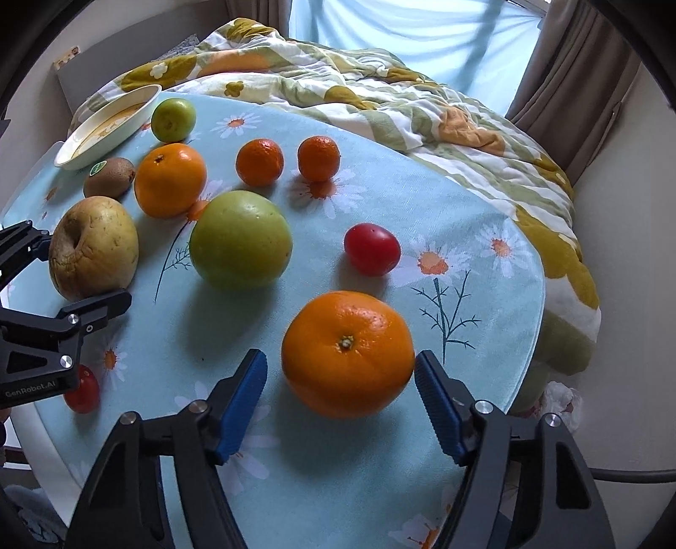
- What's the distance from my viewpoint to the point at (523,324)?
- around 13.5cm
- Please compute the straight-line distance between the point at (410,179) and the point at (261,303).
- around 15.9cm
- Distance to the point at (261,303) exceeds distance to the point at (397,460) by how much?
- around 3.1cm
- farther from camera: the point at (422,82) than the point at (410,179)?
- yes
